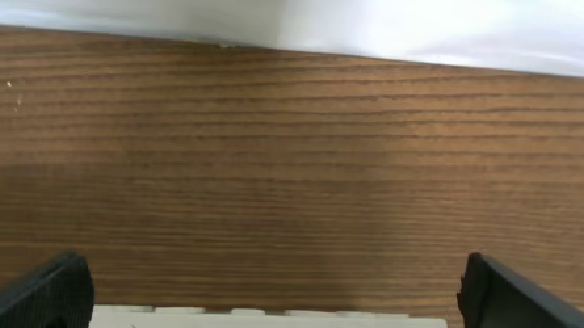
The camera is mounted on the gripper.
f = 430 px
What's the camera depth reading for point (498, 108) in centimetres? 26.2 centimeters
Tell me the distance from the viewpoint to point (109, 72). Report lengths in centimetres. 23.9 centimeters
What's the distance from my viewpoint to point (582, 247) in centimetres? 23.8 centimeters
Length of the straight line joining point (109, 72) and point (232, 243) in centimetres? 12.0 centimeters
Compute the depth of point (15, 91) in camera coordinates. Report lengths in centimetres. 22.8 centimeters
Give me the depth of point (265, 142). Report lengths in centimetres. 23.6 centimeters
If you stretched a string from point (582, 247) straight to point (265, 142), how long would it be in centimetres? 18.1 centimeters
